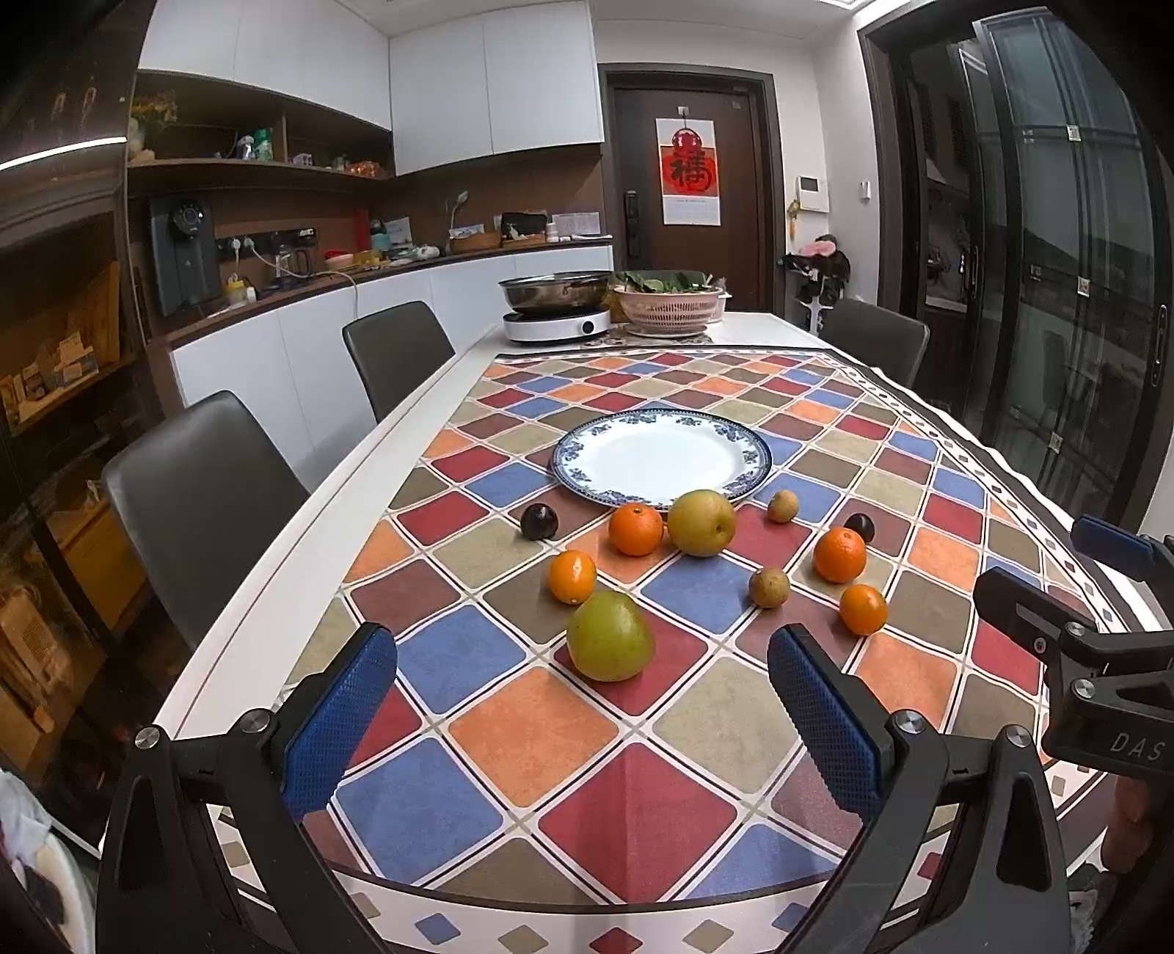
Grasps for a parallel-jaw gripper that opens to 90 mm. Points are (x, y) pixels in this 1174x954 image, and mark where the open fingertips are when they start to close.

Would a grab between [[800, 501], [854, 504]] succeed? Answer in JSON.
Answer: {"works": false, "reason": "misses"}

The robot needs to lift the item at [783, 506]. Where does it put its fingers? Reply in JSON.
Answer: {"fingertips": [[751, 514], [812, 517]]}

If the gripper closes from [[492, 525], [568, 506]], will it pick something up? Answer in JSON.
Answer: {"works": false, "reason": "misses"}

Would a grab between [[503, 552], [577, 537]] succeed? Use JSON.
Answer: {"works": false, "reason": "misses"}

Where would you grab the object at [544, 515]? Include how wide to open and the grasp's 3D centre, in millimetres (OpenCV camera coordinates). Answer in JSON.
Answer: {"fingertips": [[513, 524], [570, 536]], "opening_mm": 52, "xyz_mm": [-32, 24, 356]}

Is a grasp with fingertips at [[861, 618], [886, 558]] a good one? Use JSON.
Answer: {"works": false, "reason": "misses"}

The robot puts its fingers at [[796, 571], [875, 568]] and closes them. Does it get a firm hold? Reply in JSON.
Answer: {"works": true}

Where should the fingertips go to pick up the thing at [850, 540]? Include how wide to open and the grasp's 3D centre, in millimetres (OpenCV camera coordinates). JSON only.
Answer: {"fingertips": [[797, 572], [872, 561]], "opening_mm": 67, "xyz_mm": [181, 48, 283]}

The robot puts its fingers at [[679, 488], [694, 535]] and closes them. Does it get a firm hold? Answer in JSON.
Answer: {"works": false, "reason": "finger_hits_object"}

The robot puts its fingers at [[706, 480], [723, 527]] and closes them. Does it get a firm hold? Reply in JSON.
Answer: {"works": false, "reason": "finger_hits_object"}

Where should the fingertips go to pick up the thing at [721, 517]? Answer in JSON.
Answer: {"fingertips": [[650, 539], [748, 530]]}

